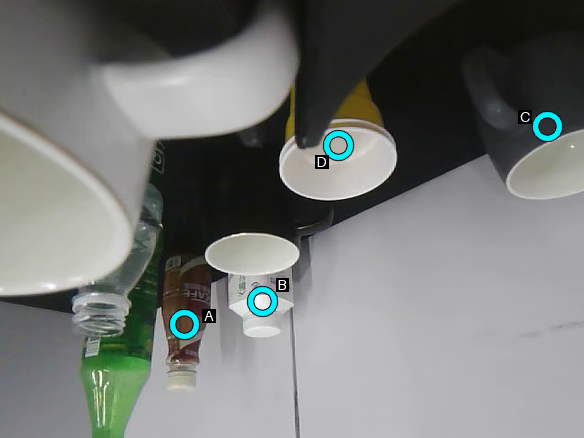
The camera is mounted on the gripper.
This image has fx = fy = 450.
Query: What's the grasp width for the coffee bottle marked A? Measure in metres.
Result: 0.046 meters
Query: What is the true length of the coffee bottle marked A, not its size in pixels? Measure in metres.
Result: 0.138 meters
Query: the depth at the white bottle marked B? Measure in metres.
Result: 0.414 meters
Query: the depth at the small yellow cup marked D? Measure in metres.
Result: 0.275 meters
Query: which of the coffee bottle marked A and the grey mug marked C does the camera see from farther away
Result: The coffee bottle
